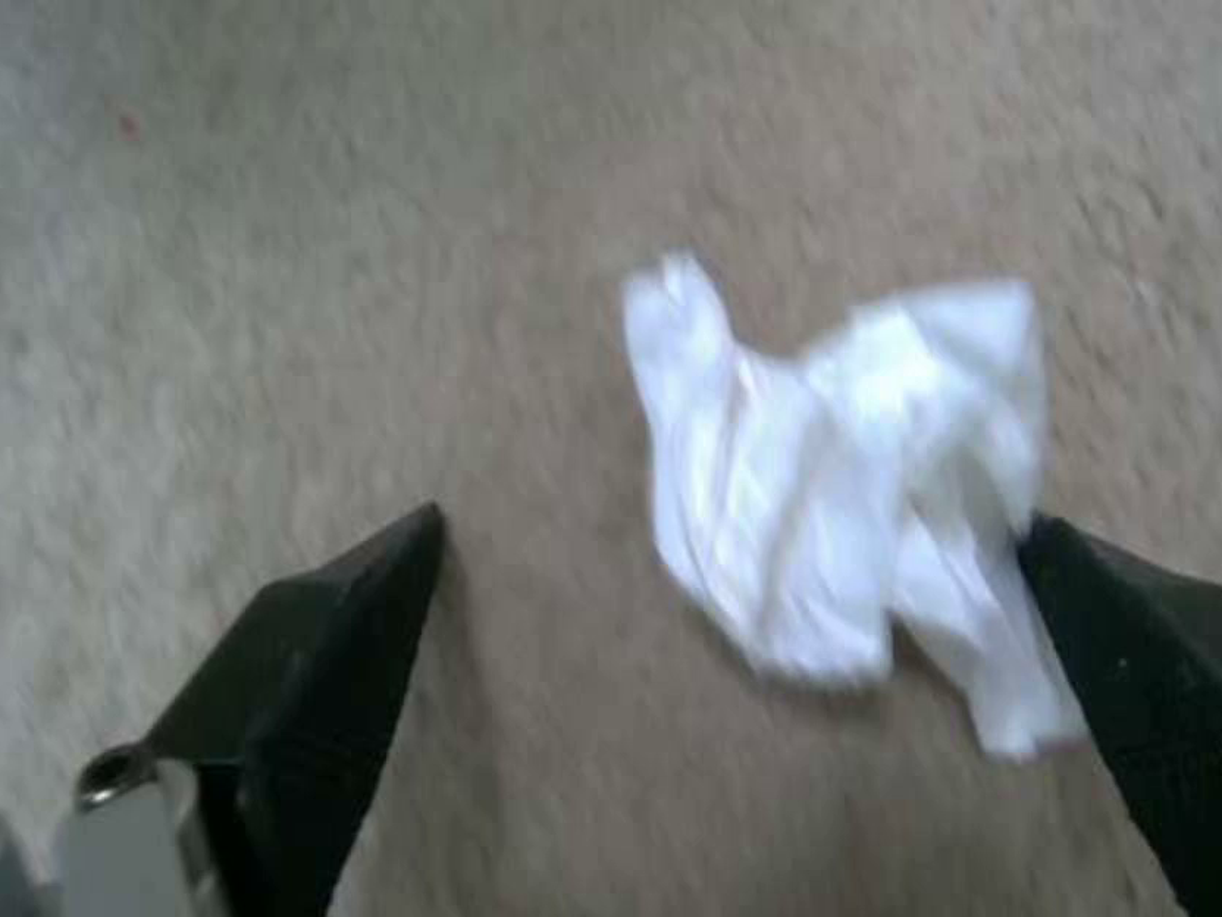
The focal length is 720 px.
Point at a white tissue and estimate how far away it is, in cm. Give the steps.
Position in the image: (846, 487)
Edges: (654, 528), (1039, 484)
Apparent size = sqrt((1039 - 654)**2 + (528 - 484)**2) = 388 px
True size ~ 6.5 cm
Depth = focal length * true size / apparent size = 720 * 6.5 / 388 = 12.1 cm
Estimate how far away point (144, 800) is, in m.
0.067
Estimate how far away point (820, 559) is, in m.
0.115
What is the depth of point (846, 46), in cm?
14.1
